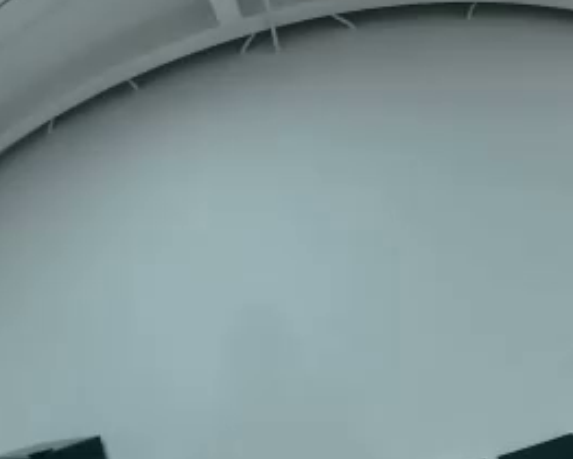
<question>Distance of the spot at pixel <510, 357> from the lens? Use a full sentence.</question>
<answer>In camera coordinates, the spot at pixel <510, 357> has a depth of 1.03 meters.</answer>
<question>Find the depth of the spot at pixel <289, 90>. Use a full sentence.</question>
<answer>Seen from the camera, the spot at pixel <289, 90> lies at a depth of 1.54 meters.</answer>
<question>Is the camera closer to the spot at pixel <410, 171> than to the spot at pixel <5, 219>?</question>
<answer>yes</answer>
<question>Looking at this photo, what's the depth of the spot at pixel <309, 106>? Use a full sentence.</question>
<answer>The spot at pixel <309, 106> appears at a camera distance of 1.50 meters.</answer>
